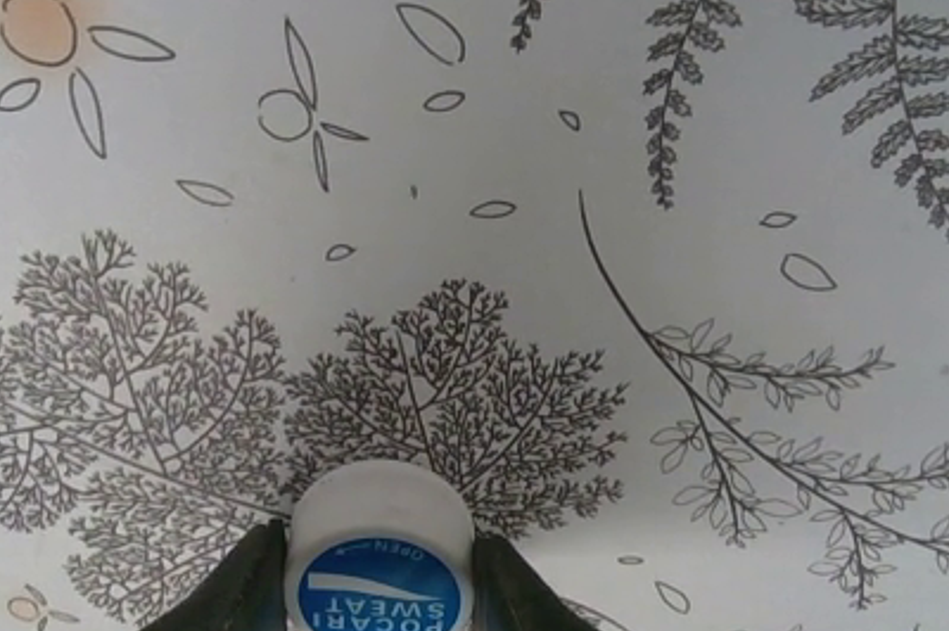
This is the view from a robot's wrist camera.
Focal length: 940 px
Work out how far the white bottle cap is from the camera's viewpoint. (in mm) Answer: 136 millimetres
